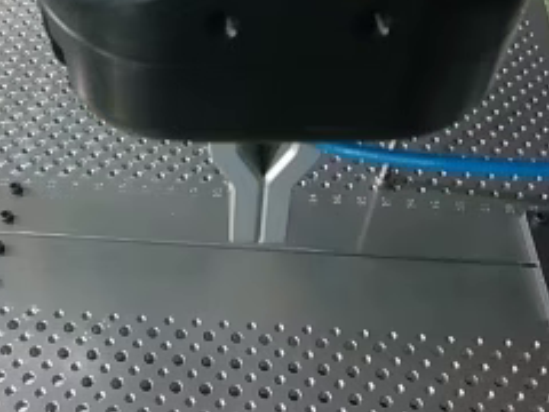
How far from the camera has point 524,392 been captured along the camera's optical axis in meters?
0.491

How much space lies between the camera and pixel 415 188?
1.964 ft

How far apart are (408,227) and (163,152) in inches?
8.47

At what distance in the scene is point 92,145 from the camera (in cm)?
59.8

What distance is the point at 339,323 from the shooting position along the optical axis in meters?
0.509

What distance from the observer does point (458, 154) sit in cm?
62.9

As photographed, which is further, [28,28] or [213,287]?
[28,28]

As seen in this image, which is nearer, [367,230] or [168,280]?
[168,280]

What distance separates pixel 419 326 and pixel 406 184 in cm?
13.6

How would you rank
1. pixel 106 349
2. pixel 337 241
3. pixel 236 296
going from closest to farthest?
pixel 106 349 < pixel 236 296 < pixel 337 241

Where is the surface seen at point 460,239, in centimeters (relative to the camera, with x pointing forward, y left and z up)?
(57.0, -14.7, -2.6)

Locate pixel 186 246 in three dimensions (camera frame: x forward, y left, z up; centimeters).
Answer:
(53.9, 6.9, -3.1)

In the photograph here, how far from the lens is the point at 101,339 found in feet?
1.576

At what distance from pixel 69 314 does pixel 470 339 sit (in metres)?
0.286

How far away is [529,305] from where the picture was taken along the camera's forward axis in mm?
535

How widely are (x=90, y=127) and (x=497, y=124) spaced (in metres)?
0.370

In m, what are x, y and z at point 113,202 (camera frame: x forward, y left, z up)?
(0.559, 0.132, 0.003)

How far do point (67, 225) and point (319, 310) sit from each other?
0.207 metres

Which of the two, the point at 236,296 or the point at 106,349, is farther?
the point at 236,296

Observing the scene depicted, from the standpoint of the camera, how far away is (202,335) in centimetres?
49.1

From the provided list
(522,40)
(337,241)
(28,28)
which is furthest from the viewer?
(522,40)

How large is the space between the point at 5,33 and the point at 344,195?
0.384 m

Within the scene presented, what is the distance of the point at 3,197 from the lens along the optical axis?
1.810ft
